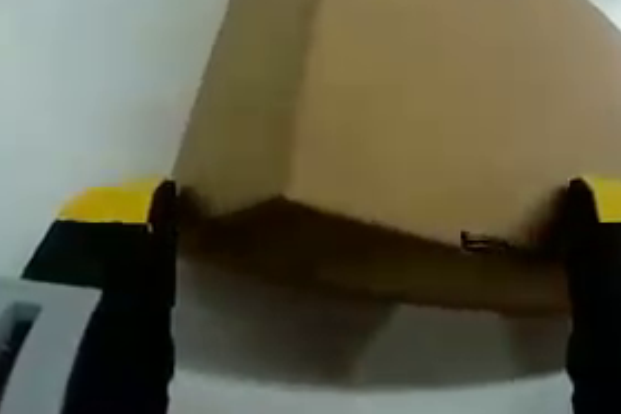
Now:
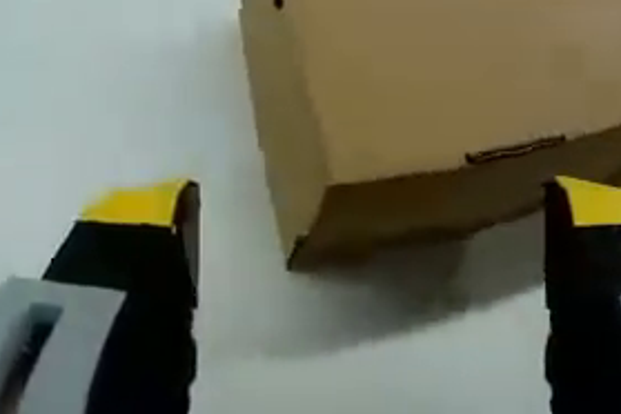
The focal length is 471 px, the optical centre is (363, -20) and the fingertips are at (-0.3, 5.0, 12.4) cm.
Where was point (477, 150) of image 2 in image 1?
[464, 229]
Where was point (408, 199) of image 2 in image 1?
[357, 247]
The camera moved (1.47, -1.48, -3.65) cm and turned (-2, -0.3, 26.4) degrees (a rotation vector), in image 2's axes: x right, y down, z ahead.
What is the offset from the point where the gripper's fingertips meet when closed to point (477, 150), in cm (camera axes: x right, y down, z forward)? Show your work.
In image 1: (464, 229)
Lens distortion: too large to triangulate
Estimated depth: about 13.3 cm
Right of the camera: about 3.4 cm
Down from the camera: about 5.1 cm
From the fingertips = (right, down, depth) - fingertips = (3.4, 5.1, 13.3) - (-0.3, 5.0, 12.4) = (3.7, 0.1, 0.9) cm
Would closing now pinch that exact spot? maybe
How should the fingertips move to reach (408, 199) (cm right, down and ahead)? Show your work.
In image 1: (357, 247)
Lens distortion: too large to triangulate
Estimated depth: about 13.5 cm
Right of the camera: about 1.4 cm
Down from the camera: about 6.8 cm
From the fingertips = (right, down, depth) - fingertips = (1.4, 6.8, 13.5) - (-0.3, 5.0, 12.4) = (1.7, 1.8, 1.1) cm
Would closing now pinch that exact spot? maybe
